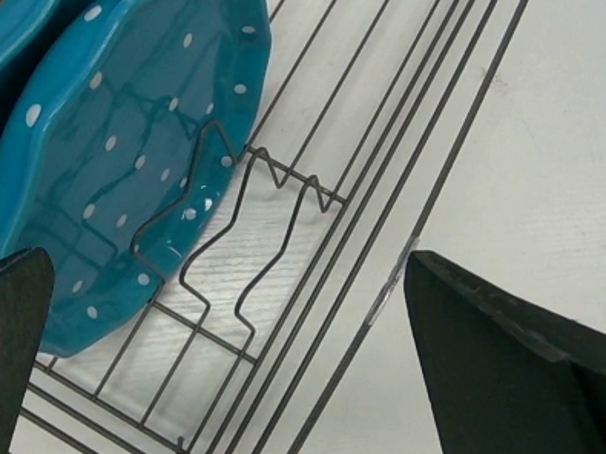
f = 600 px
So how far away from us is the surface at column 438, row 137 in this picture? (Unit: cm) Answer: Around 40.8 cm
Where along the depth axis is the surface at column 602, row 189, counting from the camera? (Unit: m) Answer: Around 0.418 m
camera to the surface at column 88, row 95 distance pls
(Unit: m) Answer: Around 0.207 m
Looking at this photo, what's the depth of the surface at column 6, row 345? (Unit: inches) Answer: Around 4.7 in
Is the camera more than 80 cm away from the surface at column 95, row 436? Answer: No
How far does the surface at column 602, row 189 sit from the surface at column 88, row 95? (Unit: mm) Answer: Around 349 mm
